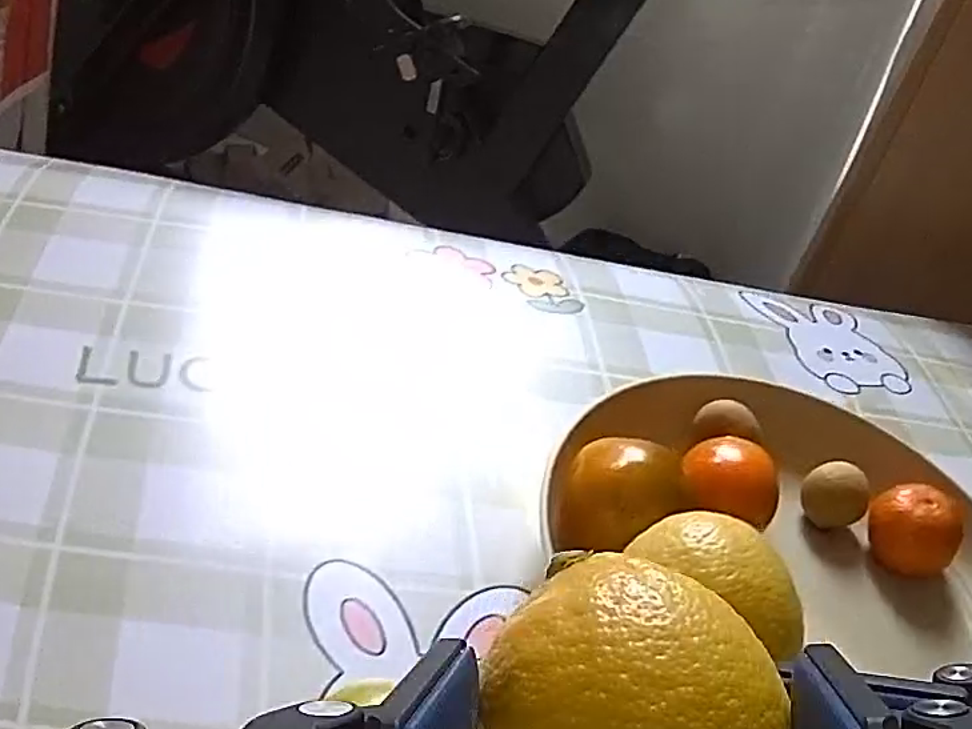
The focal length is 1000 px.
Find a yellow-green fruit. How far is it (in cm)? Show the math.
Position in the image: (714, 548)
Edges: (663, 521), (803, 621)
Size in pixels = √((803 - 663)² + (621 - 521)²) = 172 px
Real size ≈ 4.6 cm
Depth = focal length · real size / size in pixels = 1000 · 4.6 / 172 = 26.7 cm
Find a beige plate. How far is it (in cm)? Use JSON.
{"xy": [891, 625], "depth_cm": 34.0}
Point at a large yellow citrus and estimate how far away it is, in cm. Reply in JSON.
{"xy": [632, 692], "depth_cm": 13.9}
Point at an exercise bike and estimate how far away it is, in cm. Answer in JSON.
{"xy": [187, 5], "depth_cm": 97.9}
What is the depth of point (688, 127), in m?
1.32
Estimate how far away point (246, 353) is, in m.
0.34
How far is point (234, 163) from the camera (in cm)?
118.6
